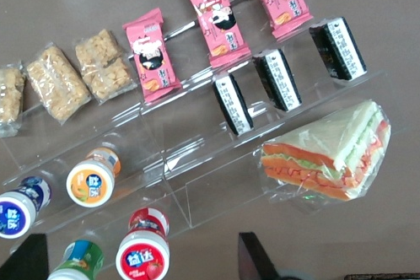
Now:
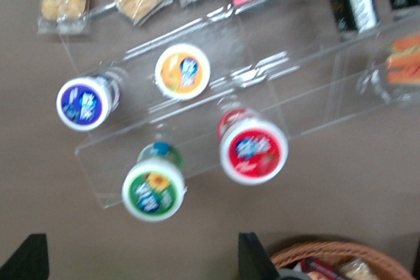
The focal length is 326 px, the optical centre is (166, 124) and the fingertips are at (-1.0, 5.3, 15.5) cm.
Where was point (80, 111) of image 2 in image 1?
[7, 223]
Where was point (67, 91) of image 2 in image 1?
out of view
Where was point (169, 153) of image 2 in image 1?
[86, 253]
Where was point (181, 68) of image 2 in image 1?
[88, 183]
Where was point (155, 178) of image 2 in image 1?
out of view
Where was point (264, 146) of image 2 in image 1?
[149, 256]
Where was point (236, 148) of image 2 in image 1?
[126, 259]
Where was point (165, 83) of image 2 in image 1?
[75, 195]
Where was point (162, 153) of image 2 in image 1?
[77, 256]
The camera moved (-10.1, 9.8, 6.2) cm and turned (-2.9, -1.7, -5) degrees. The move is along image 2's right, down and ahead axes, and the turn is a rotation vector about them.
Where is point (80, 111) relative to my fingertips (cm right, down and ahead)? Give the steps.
In image 1: (7, 223)
Lens distortion: small
With the camera's turn undone = (7, 223) rotated by (2.9, 1.7, 5) degrees = (14, 191)
Shift in y = 191 − 111 = 80 px
Pixels from centre = 191 − 124 = 67 px
Depth = (focal length × move down − pixels from centre × move ahead) ÷ shift = (326 × 9.8 − 67 × 6.2) ÷ 80 = (3194.8 − 415.4) ÷ 80 = 2779.4 ÷ 80 = 34.7 cm
Right of the camera = (x − centre x) × depth ÷ focal length = (80 − 166) × 34.7 ÷ 326 = -9.2 cm
Down from the camera = (y − centre y) × depth ÷ focal length = (111 − 124) × 34.7 ÷ 326 = -1.4 cm
From the fingertips = (right, down, depth) − fingertips = (-9.2, -1.4, 34.7) − (-1.0, 5.3, 15.5) = (-8.2, -6.7, 19.2) cm
If I closed now, would that point be between the fingertips? no
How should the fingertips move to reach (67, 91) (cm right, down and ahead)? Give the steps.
In image 1: out of view, so can't triangulate
Estimated depth ≈ 33.9 cm
Right of the camera = (x − centre x) × depth ÷ focal length = (67 − 166) × 33.9 ÷ 326 = -10.3 cm
Down from the camera = (y − centre y) × depth ÷ focal length = (91 − 124) × 33.9 ÷ 326 = -3.4 cm
From the fingertips = (right, down, depth) − fingertips = (-10.3, -3.4, 33.9) − (-1.0, 5.3, 15.5) = (-9.3, -8.7, 18.4) cm
If I closed now, would that point be between the fingertips? no
